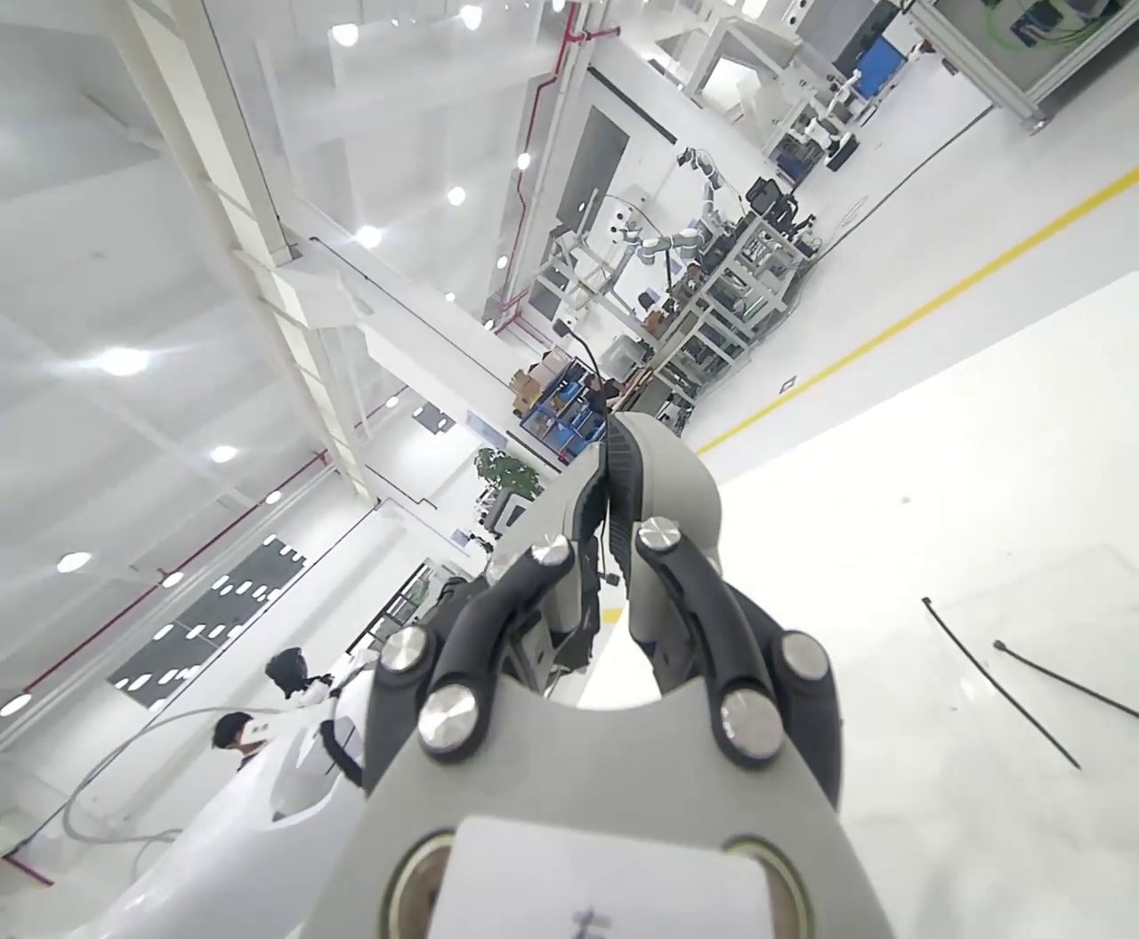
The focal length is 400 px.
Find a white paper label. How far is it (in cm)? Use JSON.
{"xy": [516, 878], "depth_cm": 4.9}
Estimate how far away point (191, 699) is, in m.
4.958
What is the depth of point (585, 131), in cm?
576.6
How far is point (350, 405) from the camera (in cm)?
574.1
